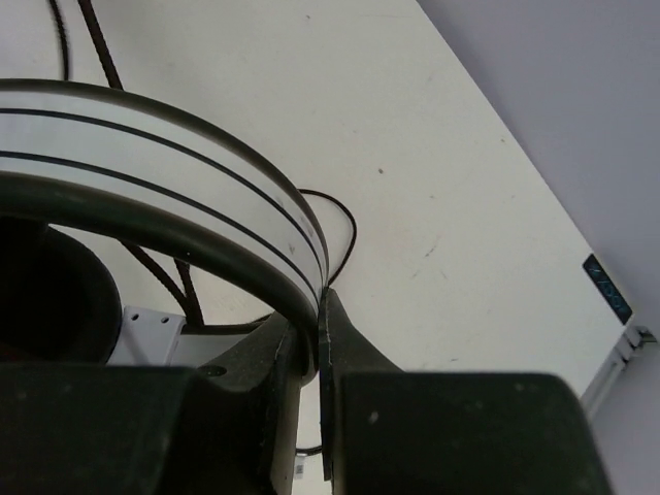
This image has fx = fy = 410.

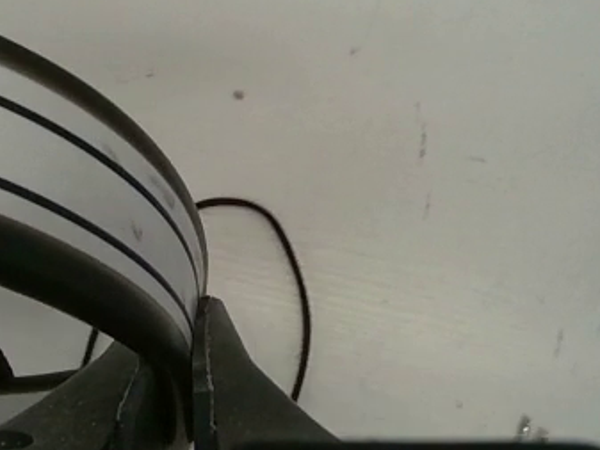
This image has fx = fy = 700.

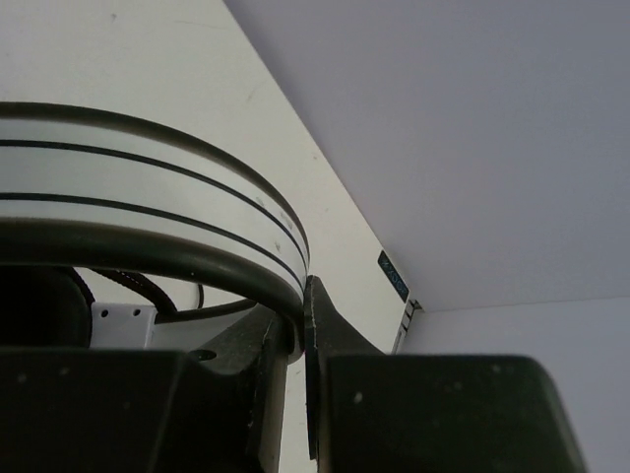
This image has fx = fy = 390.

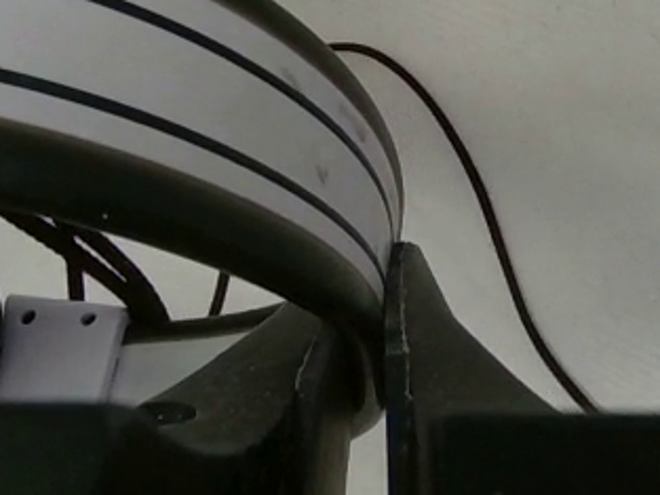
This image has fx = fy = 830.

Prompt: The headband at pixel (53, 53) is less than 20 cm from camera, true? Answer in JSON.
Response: {"estimate": true}

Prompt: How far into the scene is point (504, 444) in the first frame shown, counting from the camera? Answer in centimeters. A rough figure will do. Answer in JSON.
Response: {"estimate_cm": 3}

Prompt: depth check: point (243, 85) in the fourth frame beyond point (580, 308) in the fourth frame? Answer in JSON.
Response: {"estimate": false}

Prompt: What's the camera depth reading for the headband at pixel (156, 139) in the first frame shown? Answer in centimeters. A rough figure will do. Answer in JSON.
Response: {"estimate_cm": 9}

